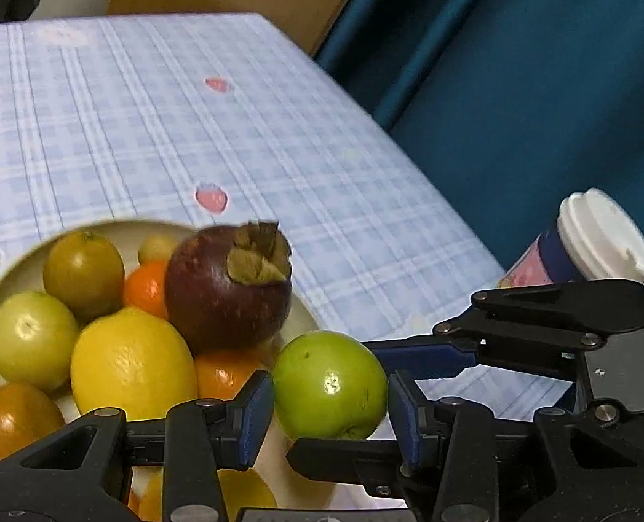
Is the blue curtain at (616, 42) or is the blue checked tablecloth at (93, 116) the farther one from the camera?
the blue curtain

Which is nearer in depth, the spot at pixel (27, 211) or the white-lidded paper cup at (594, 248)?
the spot at pixel (27, 211)

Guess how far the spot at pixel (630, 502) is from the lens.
5.2 centimeters

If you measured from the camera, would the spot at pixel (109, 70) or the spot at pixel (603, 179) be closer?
the spot at pixel (109, 70)

